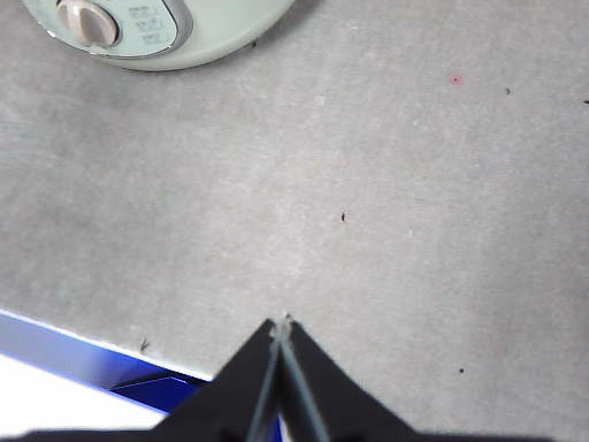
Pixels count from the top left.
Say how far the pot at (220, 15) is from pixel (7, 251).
About 23.5cm
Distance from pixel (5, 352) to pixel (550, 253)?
About 37.7cm
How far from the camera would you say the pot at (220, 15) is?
About 35.8cm
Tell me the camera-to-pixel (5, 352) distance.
About 36.7cm
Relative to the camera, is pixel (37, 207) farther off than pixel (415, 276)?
Yes
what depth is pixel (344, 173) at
About 37.3cm
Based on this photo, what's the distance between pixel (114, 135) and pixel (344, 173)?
About 18.6cm
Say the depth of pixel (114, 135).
About 41.1cm
